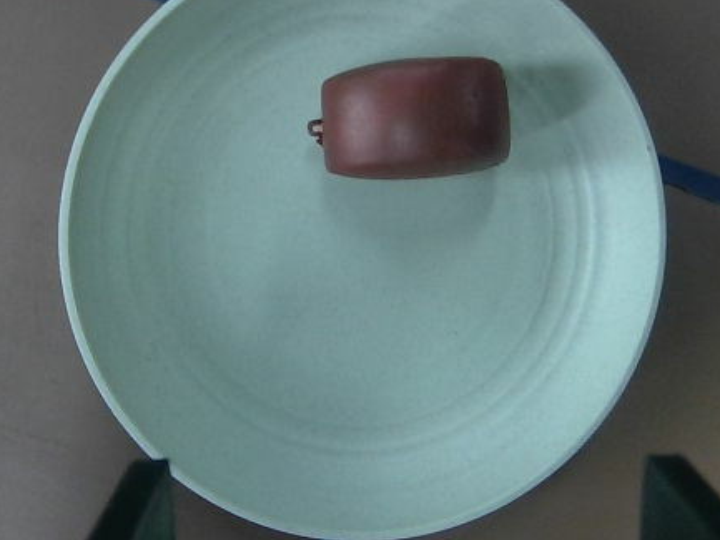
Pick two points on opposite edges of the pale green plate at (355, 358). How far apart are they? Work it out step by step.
Actual size ~ 19.6 cm
Edge pixels: (60, 235), (662, 235)
Apparent size = 662 - 60 = 602 px
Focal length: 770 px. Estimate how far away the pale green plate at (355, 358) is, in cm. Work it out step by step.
Depth = focal length * actual size / apparent size = 770 * 19.6 / 602 = 25.1 cm
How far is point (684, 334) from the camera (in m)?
0.289
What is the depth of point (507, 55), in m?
0.268
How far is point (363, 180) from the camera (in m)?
0.270
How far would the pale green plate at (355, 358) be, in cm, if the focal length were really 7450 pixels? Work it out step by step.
Depth = focal length * actual size / apparent size = 7450 * 19.6 / 602 = 242.6 cm
